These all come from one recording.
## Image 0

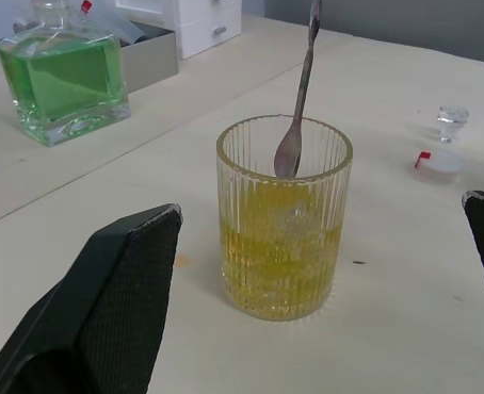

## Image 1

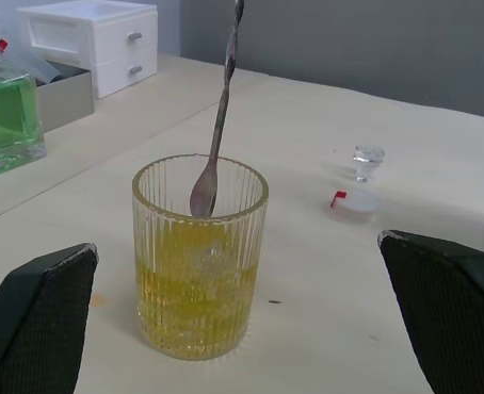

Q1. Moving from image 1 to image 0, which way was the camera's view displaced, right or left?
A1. left

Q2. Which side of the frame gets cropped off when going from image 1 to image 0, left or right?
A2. right

